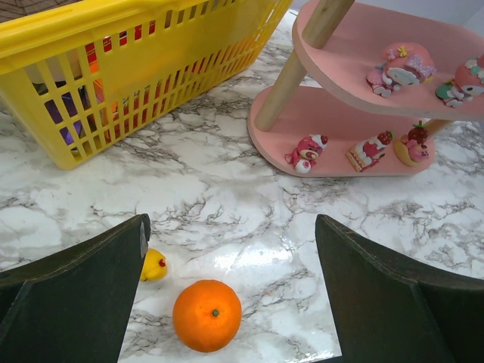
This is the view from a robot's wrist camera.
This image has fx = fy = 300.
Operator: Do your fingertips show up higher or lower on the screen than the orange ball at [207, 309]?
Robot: higher
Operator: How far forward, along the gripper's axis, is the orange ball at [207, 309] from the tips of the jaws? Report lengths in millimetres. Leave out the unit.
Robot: 15
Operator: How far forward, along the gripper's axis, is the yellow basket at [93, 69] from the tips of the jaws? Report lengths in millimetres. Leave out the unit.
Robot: 160
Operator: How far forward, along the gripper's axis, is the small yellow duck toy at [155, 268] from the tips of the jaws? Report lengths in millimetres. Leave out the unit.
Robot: 54
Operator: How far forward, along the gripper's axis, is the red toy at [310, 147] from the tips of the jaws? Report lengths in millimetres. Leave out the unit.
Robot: 231
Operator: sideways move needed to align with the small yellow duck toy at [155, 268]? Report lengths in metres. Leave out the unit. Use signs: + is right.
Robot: -0.089
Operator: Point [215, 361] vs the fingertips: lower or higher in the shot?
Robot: lower
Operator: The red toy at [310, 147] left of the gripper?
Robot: no
